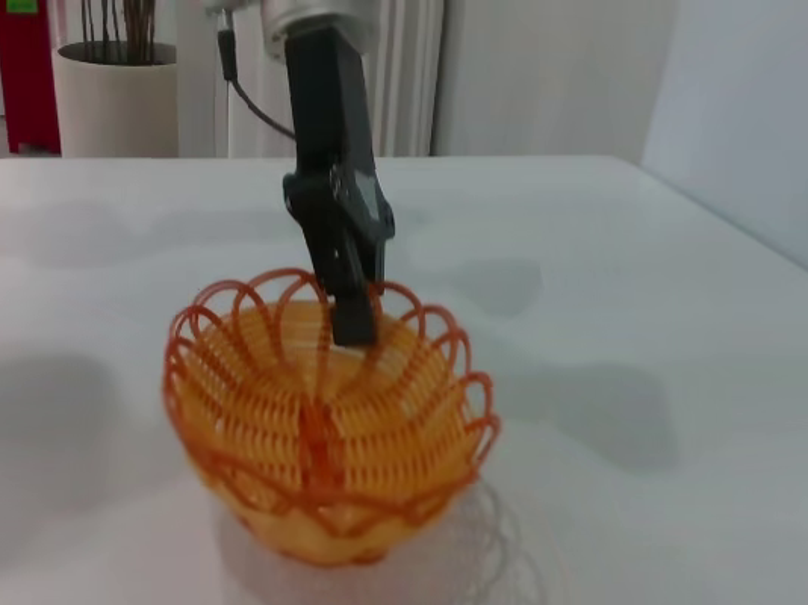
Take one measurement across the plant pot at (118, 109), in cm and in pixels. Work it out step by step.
Actual span: about 29.0 cm
Edges: (56, 99), (176, 99)
Apparent span = 176 - 56 = 120 px
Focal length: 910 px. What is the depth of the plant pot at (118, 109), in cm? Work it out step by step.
Depth = focal length * actual span / apparent span = 910 * 29.0 / 120 = 219.9 cm
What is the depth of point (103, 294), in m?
0.567
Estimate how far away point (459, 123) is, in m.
1.649
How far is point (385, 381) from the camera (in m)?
0.421
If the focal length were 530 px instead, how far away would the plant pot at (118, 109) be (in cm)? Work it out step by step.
Depth = focal length * actual span / apparent span = 530 * 29.0 / 120 = 128.1 cm
